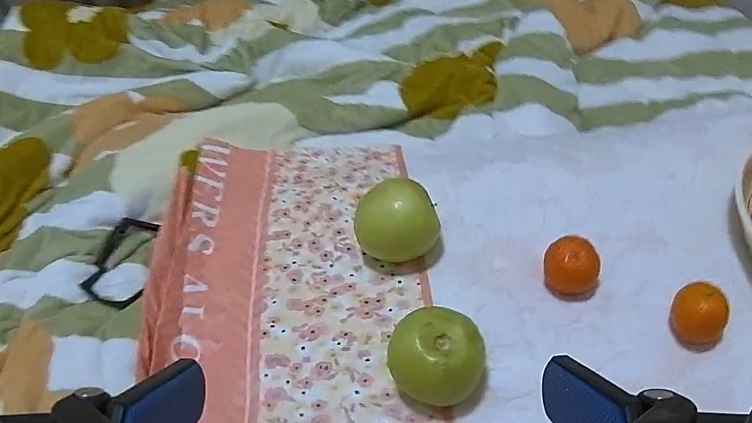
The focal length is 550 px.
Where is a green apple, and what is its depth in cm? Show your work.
Location: (435, 348)
Edge pixels: (392, 333), (482, 378)
Span in the image = sqrt((482 - 392)^2 + (378 - 333)^2) = 101 px
Physical span: about 5.3 cm
Distance from the camera = focal length * physical span / span in the image = 550 * 5.3 / 101 = 28.9 cm
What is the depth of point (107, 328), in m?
0.600
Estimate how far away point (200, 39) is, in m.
0.966
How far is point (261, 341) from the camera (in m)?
0.339
